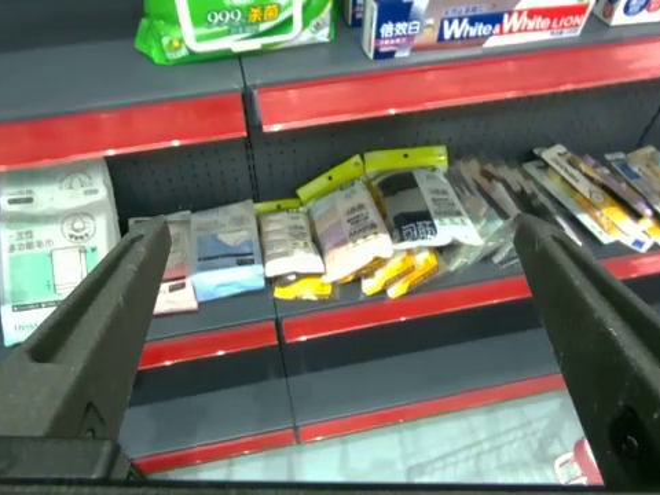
Operator: I need to know if the green wipes pack near x=233, y=25 is closer than 19 centimeters to the camera.
Robot: No
Operator: I want to know how far pixel x=272, y=323 is from the camera. Reply in plain English.
Robot: It's roughly 75.8 centimeters from the lens.
Operator: Find the depth of pixel x=39, y=202. Reply in plain English.
Robot: Close to 73.0 centimeters.
Operator: What is the true 3D distance from pixel x=260, y=388 to the green wipes pack near x=233, y=25? Reply in plain English.
Robot: Somewhere around 84.8 centimeters.
Operator: I want to know how far pixel x=147, y=395 is from the camera. Reply in plain English.
Robot: Its depth is about 105.5 centimeters.
